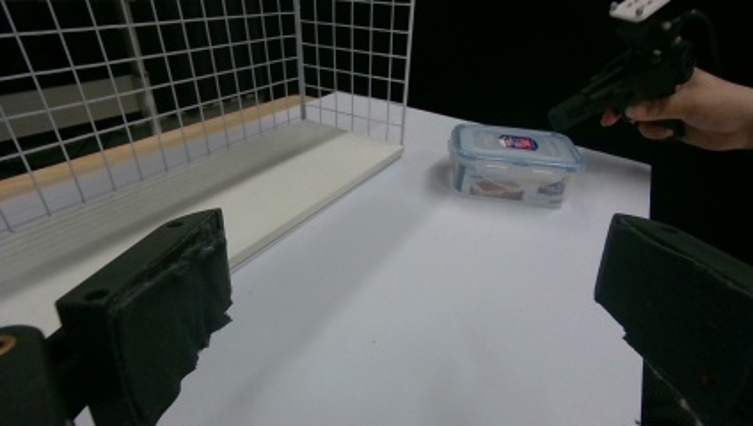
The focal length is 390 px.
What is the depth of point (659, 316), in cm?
7.6
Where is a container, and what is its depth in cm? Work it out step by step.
Pixel: (515, 164)
Opposite edges: (450, 154), (572, 174)
Span in pixels = √((572 − 450)² + (174 − 154)²) = 124 px
Physical span ≈ 11.6 cm
Distance from the camera = focal length × physical span ÷ span in pixels = 390 × 11.6 ÷ 124 = 36.5 cm
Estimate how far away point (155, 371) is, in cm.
6.7
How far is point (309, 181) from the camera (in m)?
0.381
